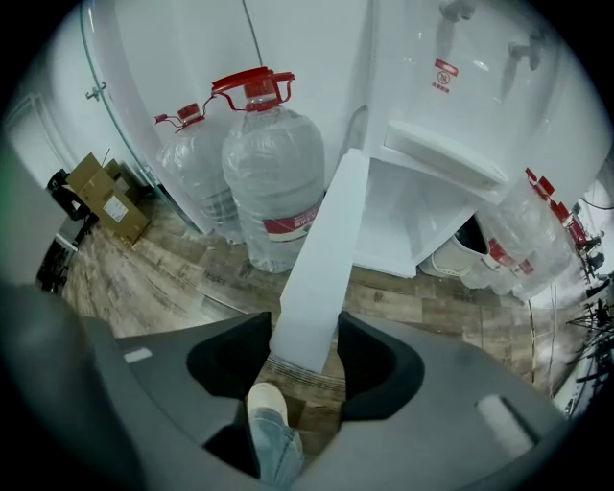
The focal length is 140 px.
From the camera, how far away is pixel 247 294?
49.0 centimetres

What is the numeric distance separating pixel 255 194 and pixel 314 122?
0.33 metres

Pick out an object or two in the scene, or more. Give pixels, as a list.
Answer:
- water dispenser [451,116]

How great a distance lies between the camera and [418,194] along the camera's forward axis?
387 millimetres

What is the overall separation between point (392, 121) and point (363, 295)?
0.49 metres

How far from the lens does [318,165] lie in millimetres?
303

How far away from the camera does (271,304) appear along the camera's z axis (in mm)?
471

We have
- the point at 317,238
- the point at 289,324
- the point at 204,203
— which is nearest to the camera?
the point at 289,324

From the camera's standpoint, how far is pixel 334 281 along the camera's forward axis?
0.10 metres

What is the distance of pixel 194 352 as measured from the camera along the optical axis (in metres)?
0.04

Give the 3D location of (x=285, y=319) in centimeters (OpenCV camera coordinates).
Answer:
(-1.5, 5.3, 9.4)

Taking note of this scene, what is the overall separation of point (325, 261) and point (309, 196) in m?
0.25

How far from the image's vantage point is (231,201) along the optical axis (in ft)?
1.41

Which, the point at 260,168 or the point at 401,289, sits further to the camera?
the point at 401,289

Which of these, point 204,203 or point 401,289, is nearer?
point 204,203

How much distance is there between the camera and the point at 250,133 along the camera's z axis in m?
0.21

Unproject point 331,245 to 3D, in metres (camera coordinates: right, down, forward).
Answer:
(0.020, 0.001, 0.117)

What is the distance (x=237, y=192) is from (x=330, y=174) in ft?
1.27
